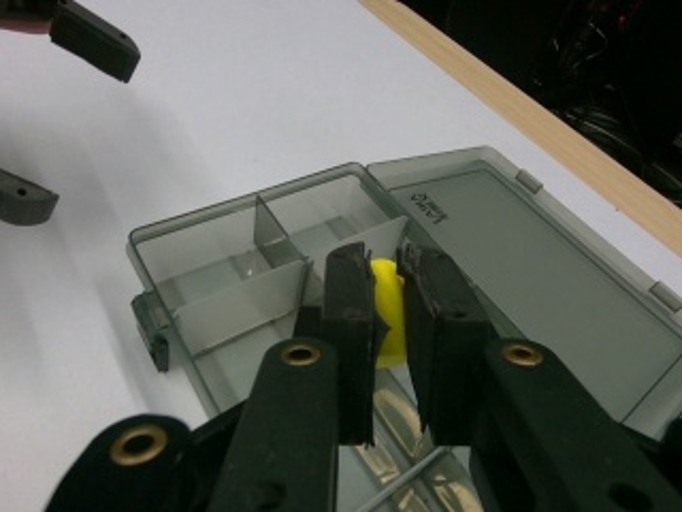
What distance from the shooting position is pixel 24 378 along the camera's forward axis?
0.647 feet

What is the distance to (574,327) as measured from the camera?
10.42 inches

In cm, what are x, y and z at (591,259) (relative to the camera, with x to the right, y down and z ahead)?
(16.6, 0.2, 30.3)

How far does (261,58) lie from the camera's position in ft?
1.31

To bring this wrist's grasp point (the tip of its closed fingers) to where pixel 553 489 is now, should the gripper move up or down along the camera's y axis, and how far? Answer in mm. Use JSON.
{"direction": "down", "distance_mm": 17}

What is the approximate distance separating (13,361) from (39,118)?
0.585 ft

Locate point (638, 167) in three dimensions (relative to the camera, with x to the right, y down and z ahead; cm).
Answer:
(100.6, -29.9, 154.2)

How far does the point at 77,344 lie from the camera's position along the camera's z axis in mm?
211

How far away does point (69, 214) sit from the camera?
0.845 ft

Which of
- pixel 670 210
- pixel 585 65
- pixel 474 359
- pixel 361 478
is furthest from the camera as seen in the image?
pixel 585 65

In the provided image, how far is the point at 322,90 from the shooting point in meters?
0.39

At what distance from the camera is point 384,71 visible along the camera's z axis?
0.42m

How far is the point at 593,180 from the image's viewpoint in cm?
40.8

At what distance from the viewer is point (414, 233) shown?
247mm

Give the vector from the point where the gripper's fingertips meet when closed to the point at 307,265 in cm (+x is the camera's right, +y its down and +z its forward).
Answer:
(-2.5, -0.4, 10.1)

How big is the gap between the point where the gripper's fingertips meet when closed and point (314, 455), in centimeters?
6.4

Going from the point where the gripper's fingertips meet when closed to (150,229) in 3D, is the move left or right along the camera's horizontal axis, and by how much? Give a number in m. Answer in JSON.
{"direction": "left", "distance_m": 0.096}

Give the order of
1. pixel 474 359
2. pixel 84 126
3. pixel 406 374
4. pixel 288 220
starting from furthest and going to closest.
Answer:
pixel 84 126, pixel 288 220, pixel 406 374, pixel 474 359

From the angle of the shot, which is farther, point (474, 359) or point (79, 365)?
point (79, 365)

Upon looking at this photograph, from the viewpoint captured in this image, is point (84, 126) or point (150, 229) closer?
point (150, 229)

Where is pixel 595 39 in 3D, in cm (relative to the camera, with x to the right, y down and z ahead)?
(92.1, -78.1, 164.9)

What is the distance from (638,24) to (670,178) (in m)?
0.53

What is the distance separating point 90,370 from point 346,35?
385 millimetres

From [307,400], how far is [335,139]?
11.93 inches

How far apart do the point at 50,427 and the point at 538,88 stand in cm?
179.4

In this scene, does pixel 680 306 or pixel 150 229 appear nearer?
pixel 150 229

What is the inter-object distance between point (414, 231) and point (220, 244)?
0.10m
